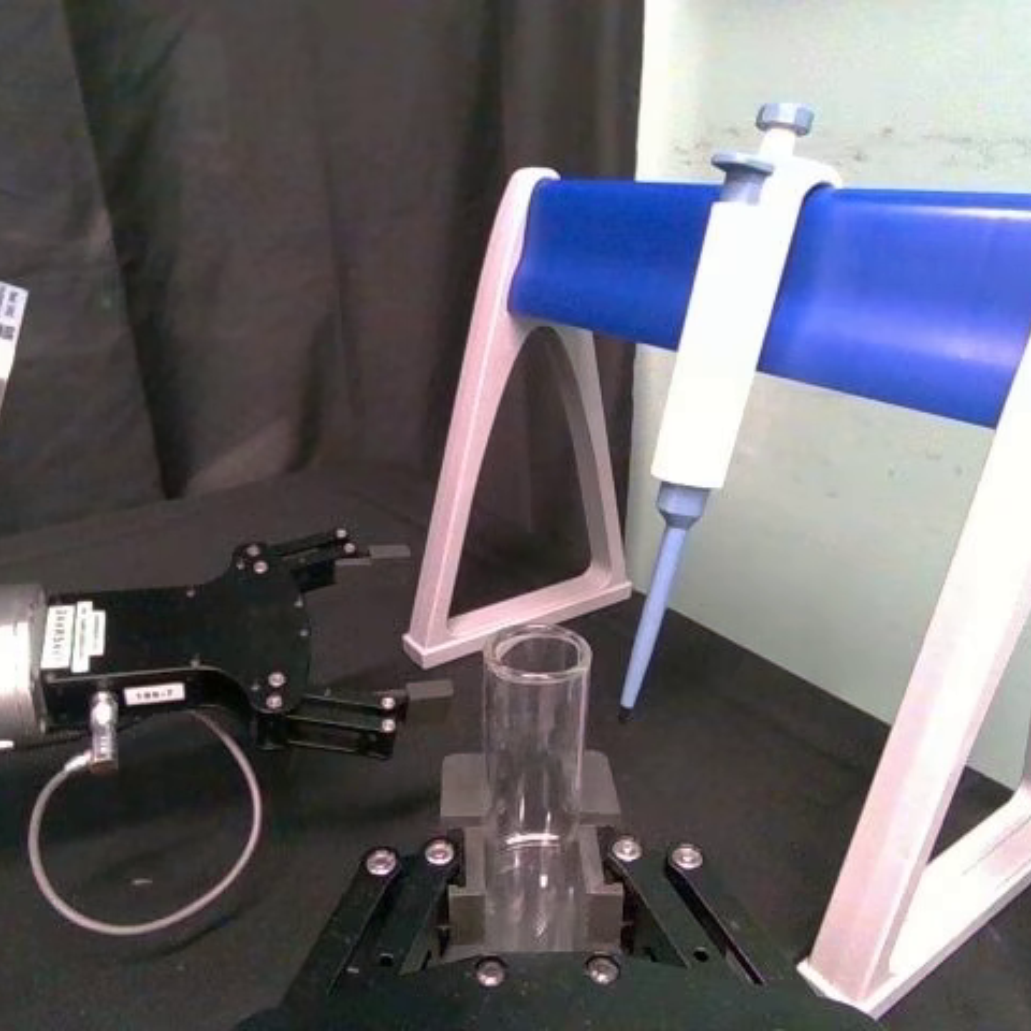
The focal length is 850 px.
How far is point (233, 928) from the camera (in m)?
0.338
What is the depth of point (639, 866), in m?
0.138
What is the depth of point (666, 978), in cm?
10.1
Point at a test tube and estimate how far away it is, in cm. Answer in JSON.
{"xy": [535, 664], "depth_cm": 14.8}
